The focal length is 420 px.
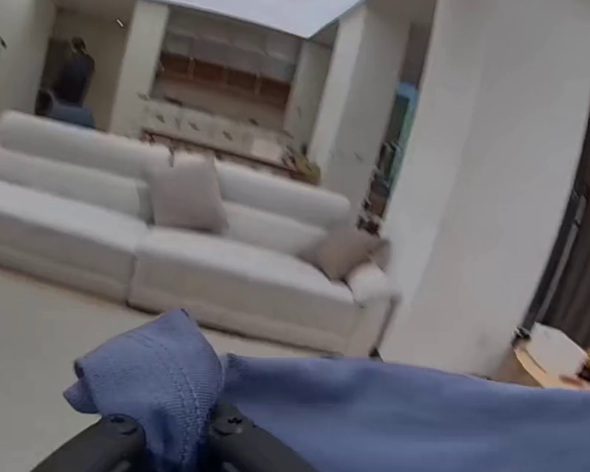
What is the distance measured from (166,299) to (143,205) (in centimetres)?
70.1

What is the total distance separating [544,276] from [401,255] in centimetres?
83.4

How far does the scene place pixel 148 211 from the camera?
2.378 meters

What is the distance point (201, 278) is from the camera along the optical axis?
1.947m

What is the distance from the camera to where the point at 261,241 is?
2498mm

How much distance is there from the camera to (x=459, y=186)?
6.235ft

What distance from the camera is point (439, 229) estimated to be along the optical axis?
6.503ft

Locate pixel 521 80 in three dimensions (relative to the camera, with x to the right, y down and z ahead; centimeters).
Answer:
(113.6, -70.6, 181.6)

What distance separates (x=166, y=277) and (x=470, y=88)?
175.6cm

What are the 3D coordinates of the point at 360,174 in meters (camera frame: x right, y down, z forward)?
(0.612, -0.557, 3.893)

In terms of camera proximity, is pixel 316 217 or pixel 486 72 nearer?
pixel 486 72

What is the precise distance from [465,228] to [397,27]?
8.161ft

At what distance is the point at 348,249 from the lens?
2.458 m

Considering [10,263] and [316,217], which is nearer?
[10,263]

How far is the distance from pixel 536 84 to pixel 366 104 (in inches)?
81.07

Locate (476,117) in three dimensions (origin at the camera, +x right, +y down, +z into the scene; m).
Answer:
(0.866, -0.521, 1.838)

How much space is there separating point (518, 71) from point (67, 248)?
235.1 centimetres

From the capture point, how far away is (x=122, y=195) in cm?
234.0

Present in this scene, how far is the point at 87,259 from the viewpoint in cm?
184.6

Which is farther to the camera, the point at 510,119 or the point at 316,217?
the point at 316,217

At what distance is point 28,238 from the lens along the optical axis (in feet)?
5.830
